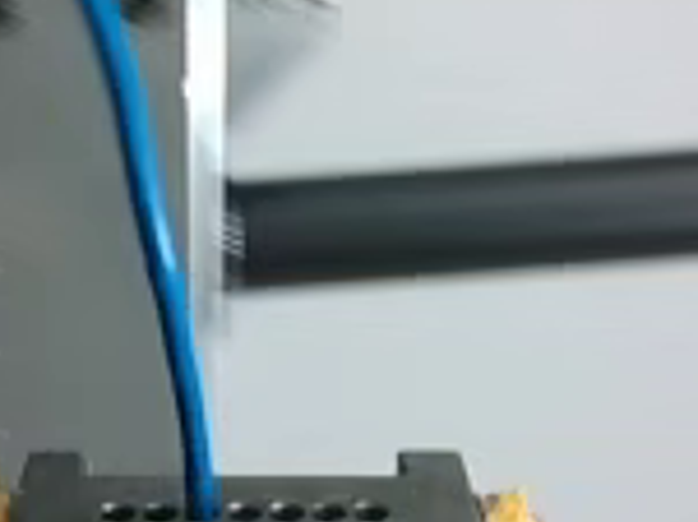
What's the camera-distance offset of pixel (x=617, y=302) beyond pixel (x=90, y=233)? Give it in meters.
~0.072 m
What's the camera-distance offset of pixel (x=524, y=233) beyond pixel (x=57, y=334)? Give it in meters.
~0.047 m
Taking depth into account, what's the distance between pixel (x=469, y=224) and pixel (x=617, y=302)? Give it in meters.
~0.050 m
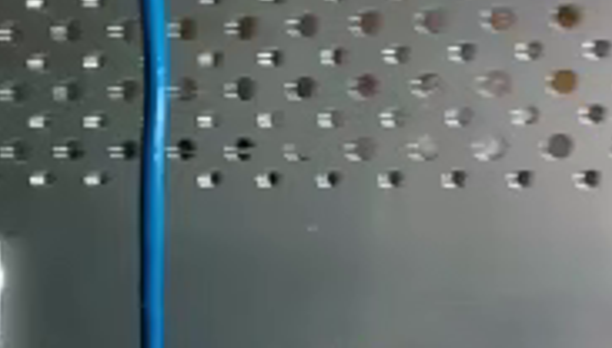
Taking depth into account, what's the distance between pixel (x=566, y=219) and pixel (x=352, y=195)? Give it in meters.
~0.067 m
